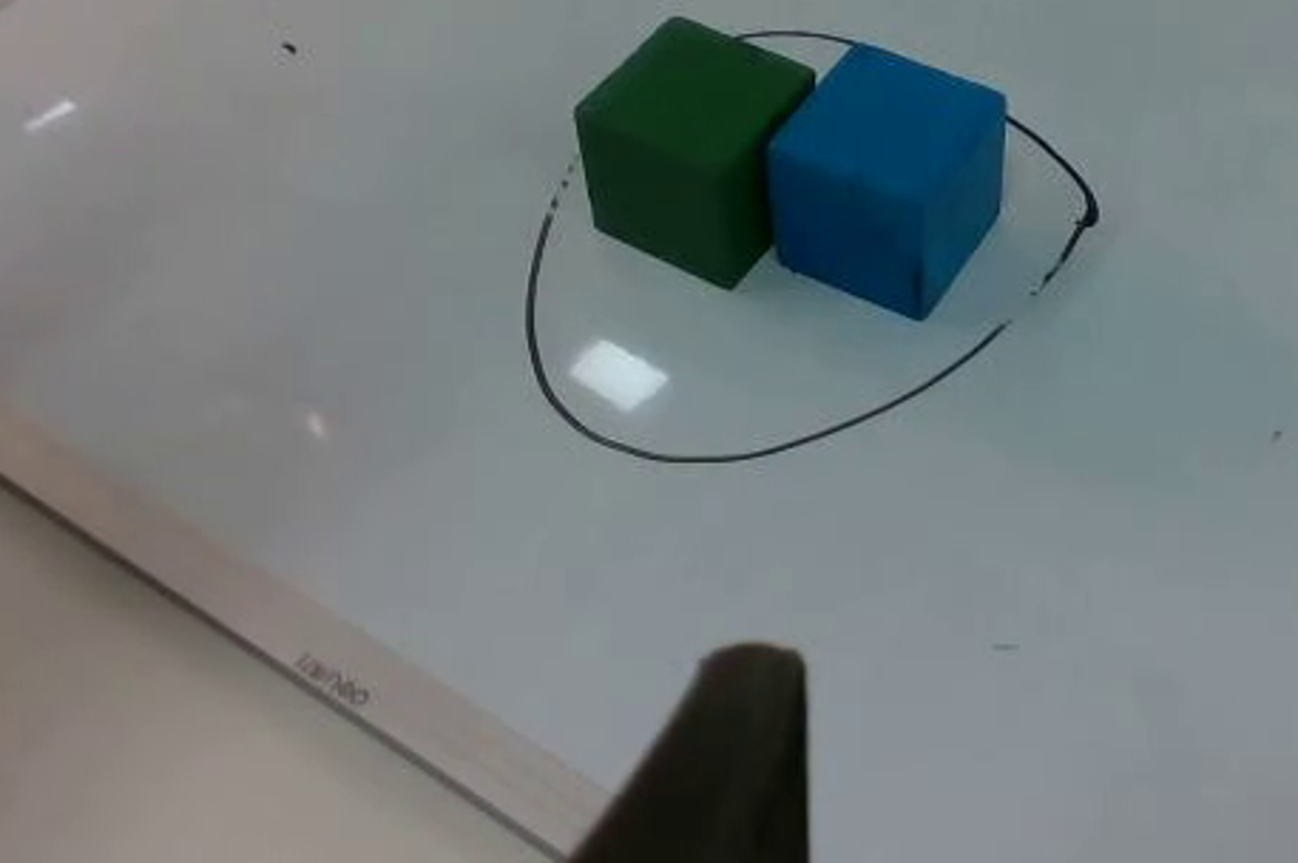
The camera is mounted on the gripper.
What does the green cube at (677, 123) measure across? [millimetres]
56 mm

Report the depth value at the blue cube at (887, 166). [millimetres]
462 mm

Find the real distance, not the image one, between the green cube at (677, 123) and the blue cube at (887, 166). [millimetres]
61 mm

